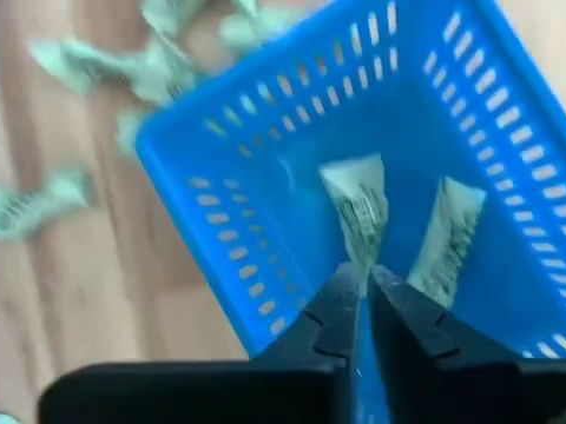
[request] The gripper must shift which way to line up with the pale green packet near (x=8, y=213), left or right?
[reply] Left.
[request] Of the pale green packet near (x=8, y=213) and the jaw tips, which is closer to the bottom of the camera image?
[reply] The jaw tips.
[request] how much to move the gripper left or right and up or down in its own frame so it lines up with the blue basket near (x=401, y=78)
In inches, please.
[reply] Right by 0.7 inches, up by 2.1 inches.
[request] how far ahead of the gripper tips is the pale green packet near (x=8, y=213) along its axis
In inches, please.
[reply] 2.5 inches.
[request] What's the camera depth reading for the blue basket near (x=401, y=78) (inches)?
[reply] 6.2 inches.
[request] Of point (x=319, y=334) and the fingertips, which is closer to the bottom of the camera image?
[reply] Point (x=319, y=334).
